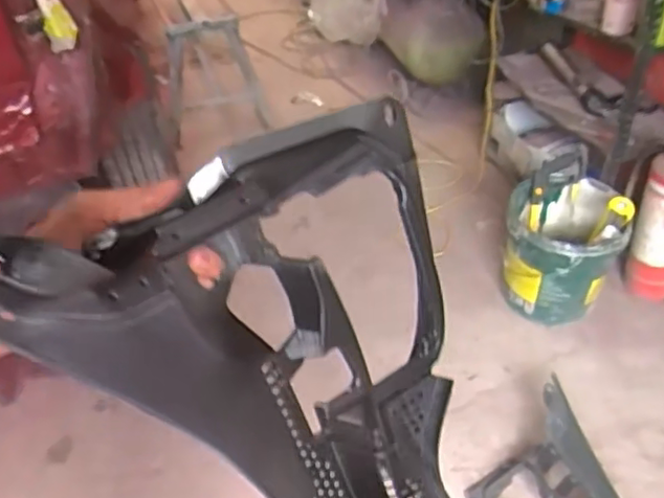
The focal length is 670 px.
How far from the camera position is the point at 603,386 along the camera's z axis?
1.549 meters

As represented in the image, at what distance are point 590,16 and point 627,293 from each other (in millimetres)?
760

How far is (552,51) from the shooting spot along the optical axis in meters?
2.275

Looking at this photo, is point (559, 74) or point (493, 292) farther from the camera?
point (559, 74)

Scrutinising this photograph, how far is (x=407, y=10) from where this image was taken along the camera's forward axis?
2.617 metres

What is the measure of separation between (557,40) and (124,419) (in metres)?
1.870

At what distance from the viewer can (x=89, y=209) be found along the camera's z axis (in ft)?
1.396

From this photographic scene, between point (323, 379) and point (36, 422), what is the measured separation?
1.392 m

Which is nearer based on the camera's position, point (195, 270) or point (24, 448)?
point (195, 270)

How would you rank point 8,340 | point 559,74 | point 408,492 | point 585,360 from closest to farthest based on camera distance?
point 8,340
point 408,492
point 585,360
point 559,74

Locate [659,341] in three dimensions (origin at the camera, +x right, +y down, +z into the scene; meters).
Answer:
(0.807, 0.229, 1.645)

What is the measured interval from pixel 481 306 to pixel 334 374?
55.63 inches

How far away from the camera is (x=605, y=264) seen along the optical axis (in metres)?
1.662

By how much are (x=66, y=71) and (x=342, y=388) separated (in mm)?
1274

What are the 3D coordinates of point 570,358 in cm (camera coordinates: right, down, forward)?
(58.6, 26.9, 164.1)

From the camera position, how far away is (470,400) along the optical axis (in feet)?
5.436

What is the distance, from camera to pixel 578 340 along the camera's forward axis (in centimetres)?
168.9

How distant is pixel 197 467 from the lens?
1.541 metres

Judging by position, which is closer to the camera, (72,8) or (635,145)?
(72,8)

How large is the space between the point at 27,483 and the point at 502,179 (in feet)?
5.360

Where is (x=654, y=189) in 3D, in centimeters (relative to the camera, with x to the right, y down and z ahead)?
(79.5, -14.6, 164.7)

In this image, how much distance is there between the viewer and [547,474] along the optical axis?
4.491 ft

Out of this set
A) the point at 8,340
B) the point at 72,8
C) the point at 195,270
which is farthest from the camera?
the point at 72,8
